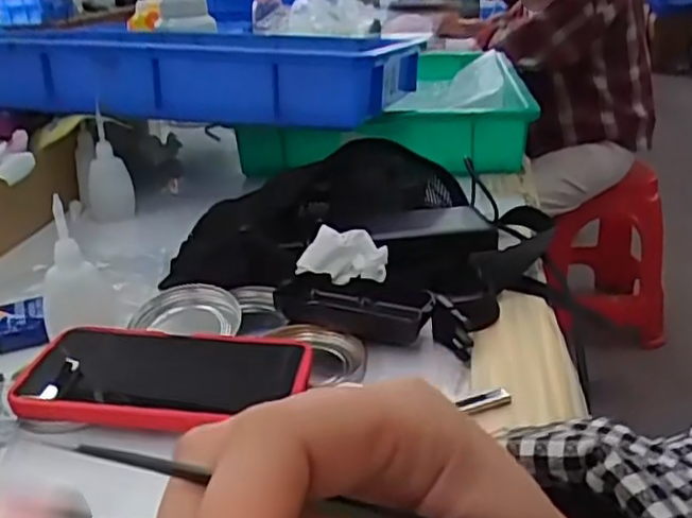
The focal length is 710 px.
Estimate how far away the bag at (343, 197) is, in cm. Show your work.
Edge pixels: (202, 214), (547, 295)
Physical size ≈ 30.0 cm
Apparent size = sqrt((547 - 202)^2 + (295 - 214)^2) = 354 px
Depth = focal length * physical size / apparent size = 710 * 30.0 / 354 = 60.2 cm
